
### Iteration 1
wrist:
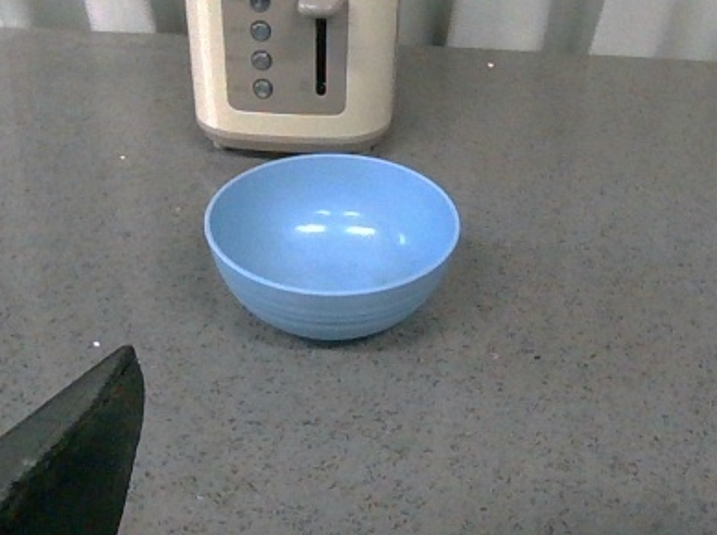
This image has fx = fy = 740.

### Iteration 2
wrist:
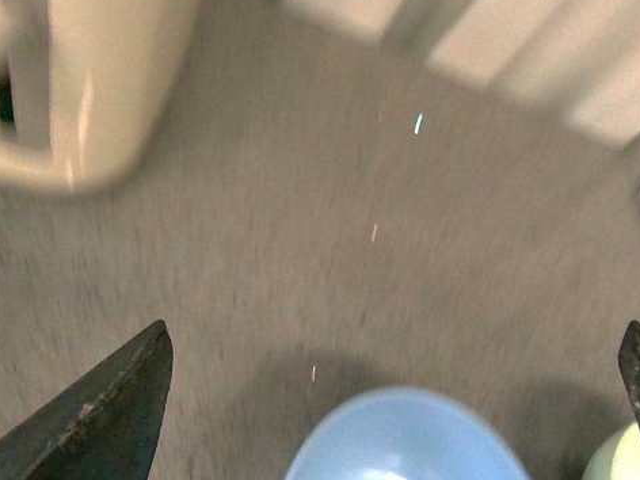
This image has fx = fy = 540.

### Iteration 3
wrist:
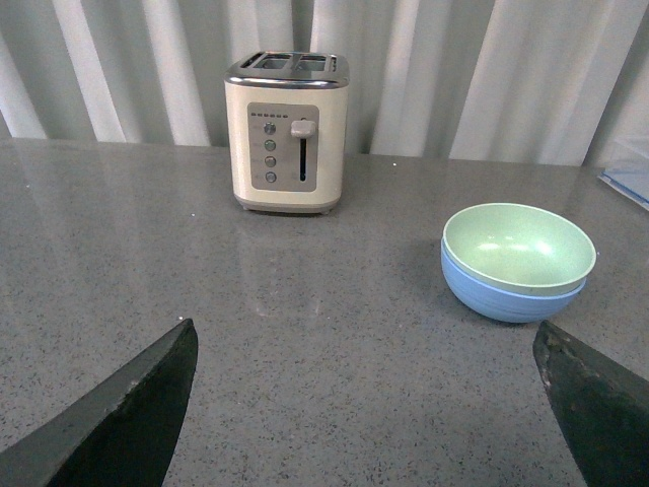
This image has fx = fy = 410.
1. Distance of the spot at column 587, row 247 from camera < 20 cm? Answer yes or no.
No.
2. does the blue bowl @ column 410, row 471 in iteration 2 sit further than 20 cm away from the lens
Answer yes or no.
Yes.
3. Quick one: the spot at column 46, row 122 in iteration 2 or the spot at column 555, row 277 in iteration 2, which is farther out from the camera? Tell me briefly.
The spot at column 555, row 277 in iteration 2 is further.
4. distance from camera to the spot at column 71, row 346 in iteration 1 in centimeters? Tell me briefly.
That's 38.2 cm.
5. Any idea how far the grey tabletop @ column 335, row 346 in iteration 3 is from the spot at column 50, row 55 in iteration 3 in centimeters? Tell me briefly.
It comes to 76.4 cm.
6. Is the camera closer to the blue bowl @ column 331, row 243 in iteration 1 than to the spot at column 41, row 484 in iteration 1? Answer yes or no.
No.
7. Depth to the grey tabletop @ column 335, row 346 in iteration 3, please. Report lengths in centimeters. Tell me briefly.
Roughly 35.2 cm from the viewpoint.
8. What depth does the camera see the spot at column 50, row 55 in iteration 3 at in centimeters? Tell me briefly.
The spot at column 50, row 55 in iteration 3 sits about 72.5 cm away.
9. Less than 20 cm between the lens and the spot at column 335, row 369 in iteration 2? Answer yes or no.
No.
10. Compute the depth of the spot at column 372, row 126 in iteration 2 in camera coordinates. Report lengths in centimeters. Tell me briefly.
About 44.6 cm.
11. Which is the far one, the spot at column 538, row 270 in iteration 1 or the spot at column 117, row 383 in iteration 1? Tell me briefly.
The more distant is the spot at column 538, row 270 in iteration 1.
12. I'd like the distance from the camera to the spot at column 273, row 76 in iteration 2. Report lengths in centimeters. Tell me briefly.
Estimated at 43.4 cm.
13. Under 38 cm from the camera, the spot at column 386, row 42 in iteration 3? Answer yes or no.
No.
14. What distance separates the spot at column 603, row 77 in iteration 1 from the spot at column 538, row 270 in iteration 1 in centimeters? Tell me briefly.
Estimated: 36.6 cm.
